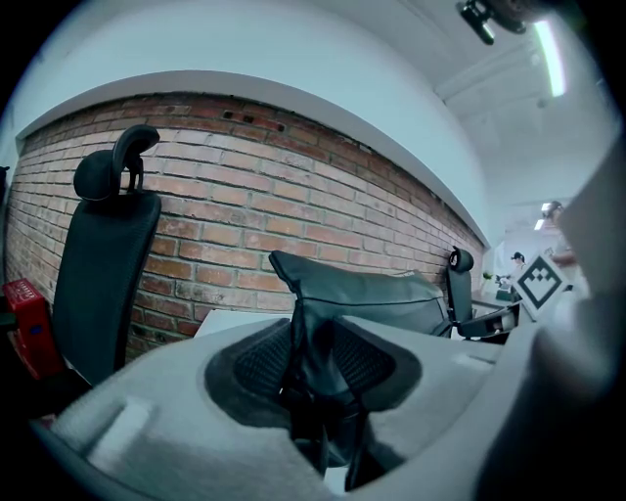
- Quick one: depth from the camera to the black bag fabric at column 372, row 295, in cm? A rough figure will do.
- Maybe 13 cm.
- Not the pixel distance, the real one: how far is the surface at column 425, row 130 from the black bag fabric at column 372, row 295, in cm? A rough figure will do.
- ~76 cm
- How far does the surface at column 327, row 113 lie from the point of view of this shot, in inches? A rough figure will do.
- 16 in or so.
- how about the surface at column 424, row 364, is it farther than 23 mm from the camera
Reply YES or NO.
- YES
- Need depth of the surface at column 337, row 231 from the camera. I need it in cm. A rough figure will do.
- It's about 51 cm away.
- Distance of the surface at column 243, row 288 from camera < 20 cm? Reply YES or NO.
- NO
